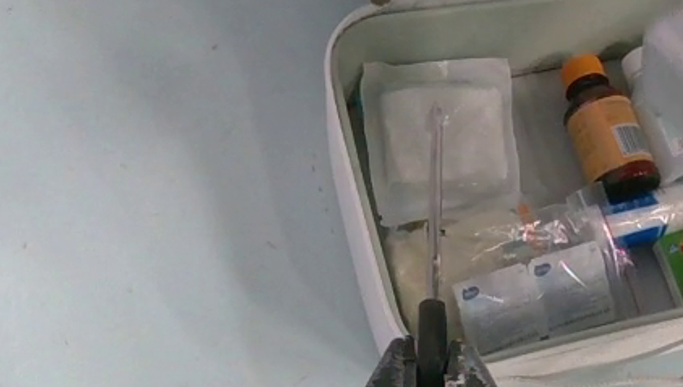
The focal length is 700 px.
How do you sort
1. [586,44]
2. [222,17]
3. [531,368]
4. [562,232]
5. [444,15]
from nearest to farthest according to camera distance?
[531,368], [562,232], [444,15], [586,44], [222,17]

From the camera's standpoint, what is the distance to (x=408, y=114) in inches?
17.20

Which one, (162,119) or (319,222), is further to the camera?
(162,119)

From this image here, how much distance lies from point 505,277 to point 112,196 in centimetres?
25.2

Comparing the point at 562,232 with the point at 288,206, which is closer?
the point at 562,232

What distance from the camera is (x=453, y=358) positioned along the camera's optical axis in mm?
124

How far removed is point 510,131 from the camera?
442mm

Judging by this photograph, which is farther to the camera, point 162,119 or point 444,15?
point 162,119

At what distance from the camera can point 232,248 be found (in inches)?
17.53

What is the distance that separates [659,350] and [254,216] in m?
0.264

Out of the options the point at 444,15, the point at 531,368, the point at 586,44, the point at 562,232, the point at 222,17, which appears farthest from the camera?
the point at 222,17

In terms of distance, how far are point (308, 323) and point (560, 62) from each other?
9.93 inches

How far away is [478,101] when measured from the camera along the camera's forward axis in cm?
44.5

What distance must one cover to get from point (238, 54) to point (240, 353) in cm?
21.7

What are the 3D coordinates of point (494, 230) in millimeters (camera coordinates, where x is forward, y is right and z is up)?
(398, 90, -22)

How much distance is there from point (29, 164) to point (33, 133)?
0.076ft

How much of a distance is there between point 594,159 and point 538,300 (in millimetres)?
102

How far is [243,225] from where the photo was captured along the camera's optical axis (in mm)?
453

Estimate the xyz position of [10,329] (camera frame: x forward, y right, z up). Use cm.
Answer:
(42.6, -18.9, -8.0)

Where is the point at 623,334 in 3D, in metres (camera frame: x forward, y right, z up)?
(0.334, 0.144, -0.071)

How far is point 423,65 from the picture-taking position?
453 millimetres

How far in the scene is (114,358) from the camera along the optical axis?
0.415m

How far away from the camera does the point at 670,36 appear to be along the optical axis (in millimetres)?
186
